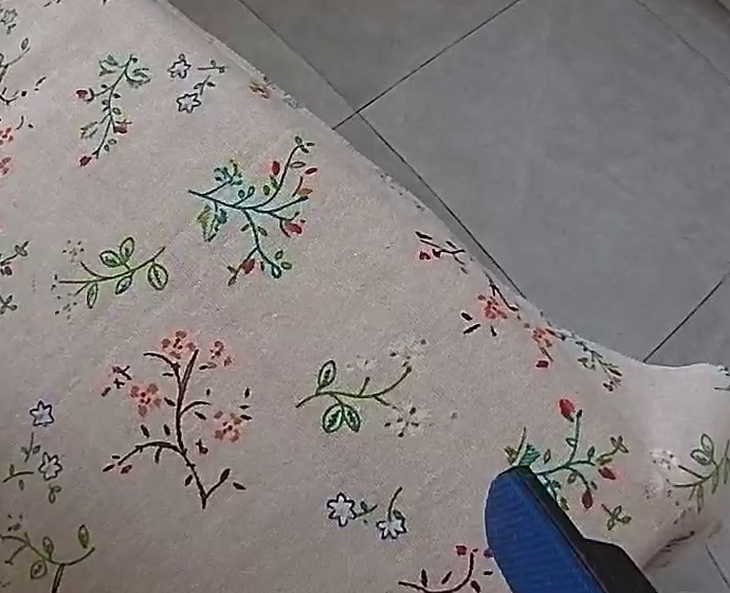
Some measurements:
> Is it more than 410 millimeters from the camera to the spot at pixel <141, 415>? Return a boolean.
False
> Need the farther of the spot at pixel <612, 444> and the spot at pixel <524, 250> from the camera.
The spot at pixel <524, 250>.
> Need the farther of the spot at pixel <609, 205> and the spot at pixel <356, 567> from the camera.
The spot at pixel <609, 205>.
